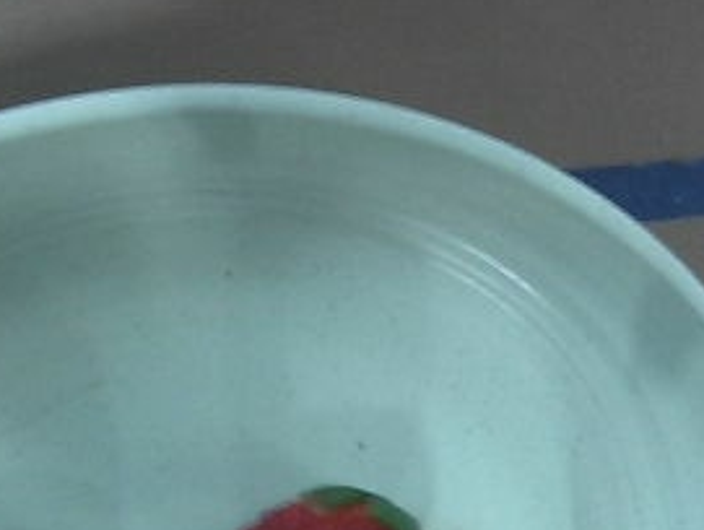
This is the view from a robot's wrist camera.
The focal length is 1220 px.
- What's the range from the camera to the surface at (27, 297) (inches)?
- 7 inches
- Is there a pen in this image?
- no
- For this image, determine the depth of the surface at (162, 424). I need it in inches.
- 7 inches
- What is the depth value of the plate at (201, 331) (inches)?
- 7 inches
